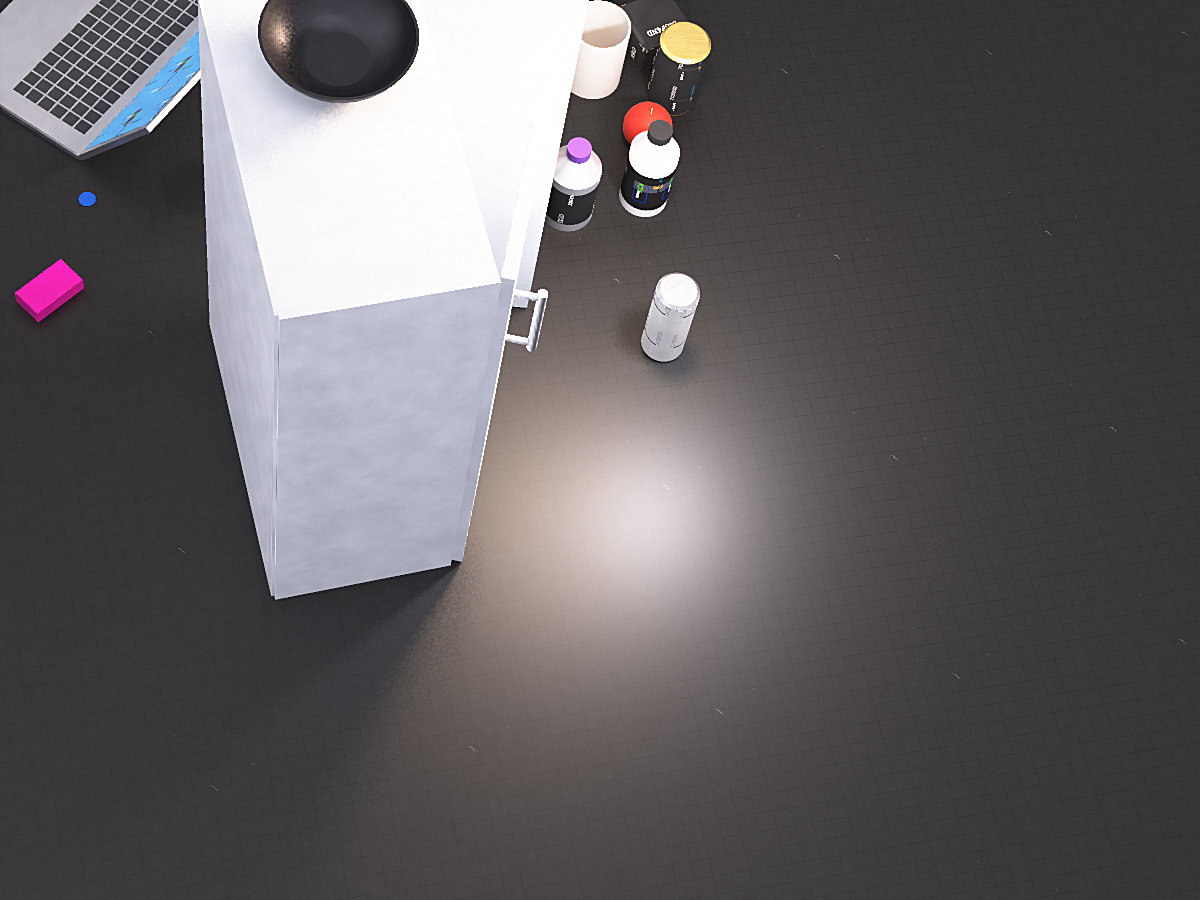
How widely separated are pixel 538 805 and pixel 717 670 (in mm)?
270

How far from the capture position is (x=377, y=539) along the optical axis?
262.7cm

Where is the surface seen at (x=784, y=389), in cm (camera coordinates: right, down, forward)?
(22.9, -7.5, 291.5)

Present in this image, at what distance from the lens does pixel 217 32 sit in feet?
7.42

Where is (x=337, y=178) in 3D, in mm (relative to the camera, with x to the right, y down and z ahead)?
(-246, -255, 2205)

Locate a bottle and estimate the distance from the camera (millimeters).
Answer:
(649,170), 2910 millimeters

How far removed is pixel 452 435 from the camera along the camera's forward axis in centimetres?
244.0

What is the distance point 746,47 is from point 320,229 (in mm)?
1120

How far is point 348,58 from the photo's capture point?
2.26 meters

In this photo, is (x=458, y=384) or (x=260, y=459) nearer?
(x=458, y=384)

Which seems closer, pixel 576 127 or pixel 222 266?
pixel 222 266

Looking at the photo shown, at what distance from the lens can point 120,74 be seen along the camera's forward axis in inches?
117.40

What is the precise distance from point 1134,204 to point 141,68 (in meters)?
1.31

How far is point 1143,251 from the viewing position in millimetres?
3079

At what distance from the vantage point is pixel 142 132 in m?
2.78

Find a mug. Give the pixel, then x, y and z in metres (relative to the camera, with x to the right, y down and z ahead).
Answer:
[601, 50], at (0.002, -0.507, 2.980)

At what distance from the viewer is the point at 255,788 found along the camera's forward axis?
2.60 m

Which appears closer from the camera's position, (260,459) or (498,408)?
(260,459)

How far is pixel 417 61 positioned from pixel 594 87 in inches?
31.46
